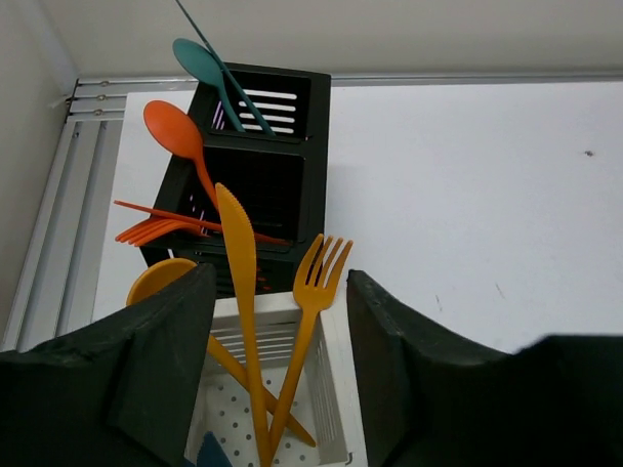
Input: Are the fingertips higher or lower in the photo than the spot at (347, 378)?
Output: In the photo, the fingertips appear higher than the spot at (347, 378).
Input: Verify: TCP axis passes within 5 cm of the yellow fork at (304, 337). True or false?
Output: false
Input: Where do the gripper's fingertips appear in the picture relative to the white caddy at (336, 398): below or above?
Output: In the picture, the gripper's fingertips are above the white caddy at (336, 398).
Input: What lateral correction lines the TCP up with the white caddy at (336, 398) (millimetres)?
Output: Estimate: 26 mm to the right.
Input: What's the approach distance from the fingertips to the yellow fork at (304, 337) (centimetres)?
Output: 1 cm along the approach axis.
